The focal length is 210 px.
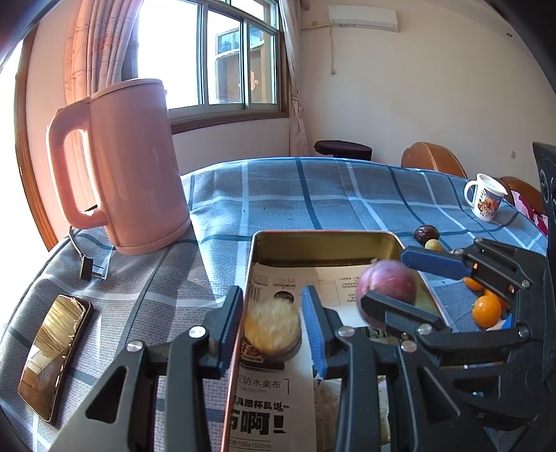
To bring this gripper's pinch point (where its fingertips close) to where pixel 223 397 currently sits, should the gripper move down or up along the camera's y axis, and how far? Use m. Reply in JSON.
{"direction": "down", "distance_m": 0.076}

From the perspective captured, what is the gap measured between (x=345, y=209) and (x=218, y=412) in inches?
12.84

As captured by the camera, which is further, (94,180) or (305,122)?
(305,122)

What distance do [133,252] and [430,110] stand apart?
2733 millimetres

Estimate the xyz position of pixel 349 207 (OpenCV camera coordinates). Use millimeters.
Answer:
(131, -52, 340)

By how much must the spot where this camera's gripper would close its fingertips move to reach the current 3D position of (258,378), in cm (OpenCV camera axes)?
(-0.9, 6.4, -0.5)

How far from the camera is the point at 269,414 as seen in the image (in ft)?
0.34

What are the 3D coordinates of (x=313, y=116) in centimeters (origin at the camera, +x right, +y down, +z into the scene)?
(50.1, -145.1, 222.4)

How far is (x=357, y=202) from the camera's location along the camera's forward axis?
0.34m

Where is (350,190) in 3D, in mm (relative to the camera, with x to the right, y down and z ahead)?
(147, -89, 373)

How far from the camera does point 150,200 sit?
24.2 centimetres

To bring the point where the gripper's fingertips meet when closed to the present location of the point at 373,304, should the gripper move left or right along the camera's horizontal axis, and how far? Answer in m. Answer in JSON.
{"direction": "right", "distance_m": 0.061}

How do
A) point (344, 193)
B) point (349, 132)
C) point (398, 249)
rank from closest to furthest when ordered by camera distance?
1. point (398, 249)
2. point (344, 193)
3. point (349, 132)

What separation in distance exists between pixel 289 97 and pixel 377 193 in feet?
7.11

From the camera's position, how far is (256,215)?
1.059 feet

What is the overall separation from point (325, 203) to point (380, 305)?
0.26 m

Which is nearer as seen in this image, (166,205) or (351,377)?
(351,377)

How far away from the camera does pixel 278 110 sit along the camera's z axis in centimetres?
199.1

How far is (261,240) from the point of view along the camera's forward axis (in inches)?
8.35

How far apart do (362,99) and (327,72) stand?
520 mm

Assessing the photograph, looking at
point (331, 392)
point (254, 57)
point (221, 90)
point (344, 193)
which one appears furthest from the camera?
point (254, 57)

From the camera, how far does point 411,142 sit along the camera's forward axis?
184.9 cm

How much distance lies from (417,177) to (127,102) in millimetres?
551

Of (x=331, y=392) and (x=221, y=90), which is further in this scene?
(x=221, y=90)

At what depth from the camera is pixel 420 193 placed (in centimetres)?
38.0

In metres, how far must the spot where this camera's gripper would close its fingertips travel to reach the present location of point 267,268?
0.09

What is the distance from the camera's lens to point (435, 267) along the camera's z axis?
0.385 ft
